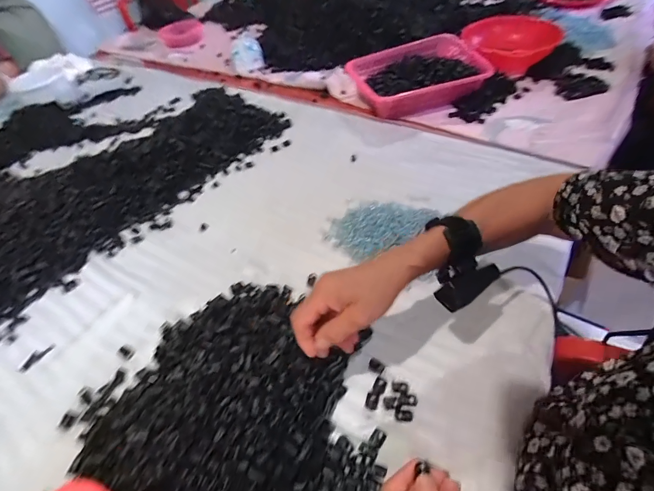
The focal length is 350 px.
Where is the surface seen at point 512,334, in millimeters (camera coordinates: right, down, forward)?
(245, 118, 457)

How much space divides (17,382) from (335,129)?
0.720m

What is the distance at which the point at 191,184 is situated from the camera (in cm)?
72.8

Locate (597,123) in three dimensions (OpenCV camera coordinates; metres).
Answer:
(0.616, -0.277, 0.788)

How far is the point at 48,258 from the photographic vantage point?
1.964 ft

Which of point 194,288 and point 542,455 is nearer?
point 542,455

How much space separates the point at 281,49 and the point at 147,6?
714mm

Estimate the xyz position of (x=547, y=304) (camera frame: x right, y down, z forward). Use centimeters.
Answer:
(30.9, 8.3, 48.5)

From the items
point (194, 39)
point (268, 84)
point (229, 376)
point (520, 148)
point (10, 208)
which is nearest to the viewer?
point (229, 376)

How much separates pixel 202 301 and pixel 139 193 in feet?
0.976

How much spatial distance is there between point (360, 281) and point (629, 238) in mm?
228

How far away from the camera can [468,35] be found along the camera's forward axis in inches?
43.27

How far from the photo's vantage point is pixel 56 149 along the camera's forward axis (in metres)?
0.878

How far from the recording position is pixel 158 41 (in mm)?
1237

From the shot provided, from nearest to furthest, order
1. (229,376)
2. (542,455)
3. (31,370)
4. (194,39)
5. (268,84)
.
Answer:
(542,455)
(229,376)
(31,370)
(268,84)
(194,39)

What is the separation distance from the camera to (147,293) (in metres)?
0.552

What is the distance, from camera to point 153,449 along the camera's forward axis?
1.168 feet

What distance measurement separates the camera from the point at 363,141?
76.3 centimetres

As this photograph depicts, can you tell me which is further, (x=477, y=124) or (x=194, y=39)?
(x=194, y=39)

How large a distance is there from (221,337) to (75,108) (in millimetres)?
948

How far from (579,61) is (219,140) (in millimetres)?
1000

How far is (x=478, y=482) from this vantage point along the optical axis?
0.345 metres
